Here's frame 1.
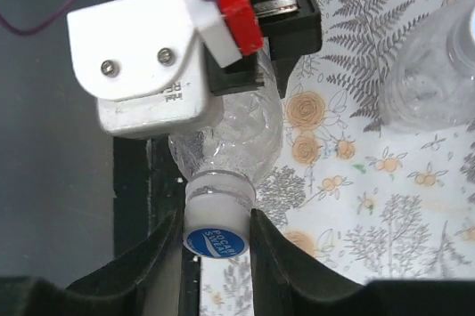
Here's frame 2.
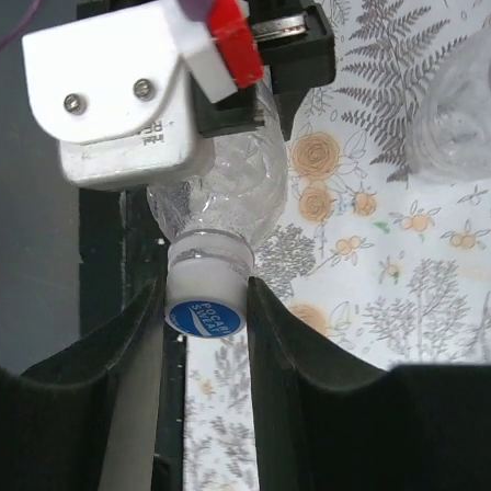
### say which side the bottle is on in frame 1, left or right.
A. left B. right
B

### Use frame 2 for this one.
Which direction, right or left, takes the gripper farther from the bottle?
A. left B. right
A

